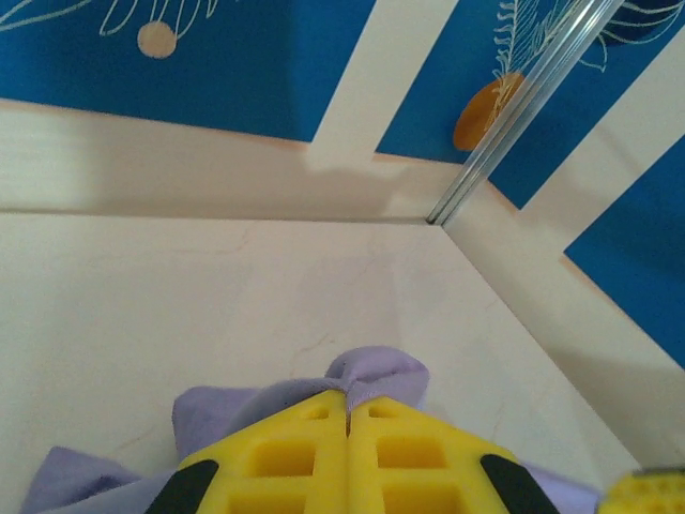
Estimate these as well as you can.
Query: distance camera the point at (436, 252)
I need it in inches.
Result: About 31.7 inches.
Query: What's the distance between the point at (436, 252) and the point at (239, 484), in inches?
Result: About 30.4 inches.
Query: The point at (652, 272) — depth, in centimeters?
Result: About 64.2 centimeters.
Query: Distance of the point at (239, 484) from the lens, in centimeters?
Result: About 5.9 centimeters.
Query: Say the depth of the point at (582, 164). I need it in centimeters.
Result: About 71.1 centimeters.
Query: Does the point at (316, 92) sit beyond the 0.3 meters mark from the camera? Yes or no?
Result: Yes.
